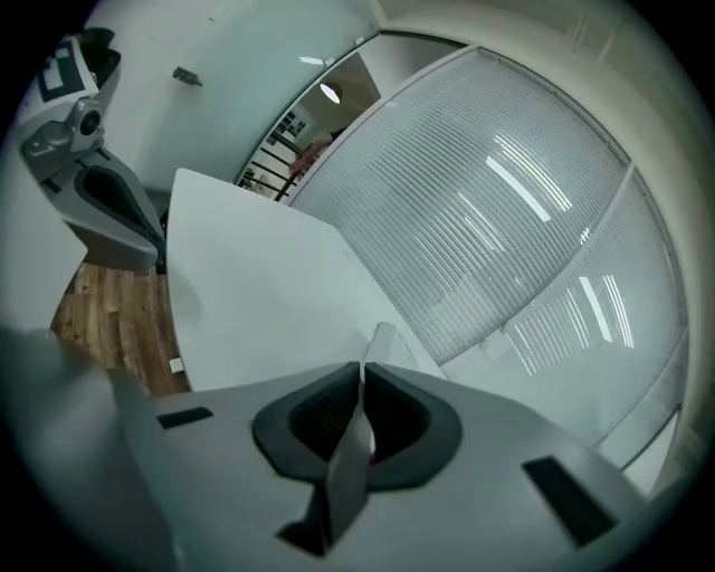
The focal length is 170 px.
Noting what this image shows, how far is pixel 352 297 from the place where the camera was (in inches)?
16.47

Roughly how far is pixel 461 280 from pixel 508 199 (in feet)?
1.17

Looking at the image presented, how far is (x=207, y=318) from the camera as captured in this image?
5.46 inches

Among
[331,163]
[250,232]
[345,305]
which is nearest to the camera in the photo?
[250,232]

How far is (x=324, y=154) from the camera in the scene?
752 mm

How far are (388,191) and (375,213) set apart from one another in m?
0.11

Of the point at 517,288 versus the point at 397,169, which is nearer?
the point at 517,288

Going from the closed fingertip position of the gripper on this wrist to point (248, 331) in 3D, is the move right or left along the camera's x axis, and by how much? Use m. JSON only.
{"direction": "left", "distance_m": 0.125}

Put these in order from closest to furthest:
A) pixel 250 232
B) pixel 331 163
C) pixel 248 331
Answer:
1. pixel 248 331
2. pixel 250 232
3. pixel 331 163

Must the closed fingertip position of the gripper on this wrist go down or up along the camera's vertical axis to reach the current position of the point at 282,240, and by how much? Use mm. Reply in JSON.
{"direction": "up", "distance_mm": 142}

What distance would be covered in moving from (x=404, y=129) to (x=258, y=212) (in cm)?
73.3

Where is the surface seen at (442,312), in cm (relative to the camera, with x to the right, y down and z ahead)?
(29.4, 11.3, 57.3)

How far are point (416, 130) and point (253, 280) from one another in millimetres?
858

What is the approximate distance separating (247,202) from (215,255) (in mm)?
211

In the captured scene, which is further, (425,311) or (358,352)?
(425,311)

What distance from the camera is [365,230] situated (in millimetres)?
688

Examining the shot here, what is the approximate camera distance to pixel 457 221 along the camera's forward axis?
1.794 feet

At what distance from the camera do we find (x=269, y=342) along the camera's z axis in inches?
7.19

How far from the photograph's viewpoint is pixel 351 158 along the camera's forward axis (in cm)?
70.4

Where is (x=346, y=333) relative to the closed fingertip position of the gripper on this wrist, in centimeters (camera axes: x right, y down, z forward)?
(-2.2, 4.6, 20.3)

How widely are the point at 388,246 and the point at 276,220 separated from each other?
0.42m

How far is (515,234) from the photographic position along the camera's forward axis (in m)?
0.46

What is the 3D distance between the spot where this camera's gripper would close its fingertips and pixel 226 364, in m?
0.13

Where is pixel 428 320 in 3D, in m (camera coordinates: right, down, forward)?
(0.246, 0.145, 0.595)

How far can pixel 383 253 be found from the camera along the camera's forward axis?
661 mm

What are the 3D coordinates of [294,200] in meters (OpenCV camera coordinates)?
(-0.375, -0.447, 0.844)

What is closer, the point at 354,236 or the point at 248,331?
the point at 248,331
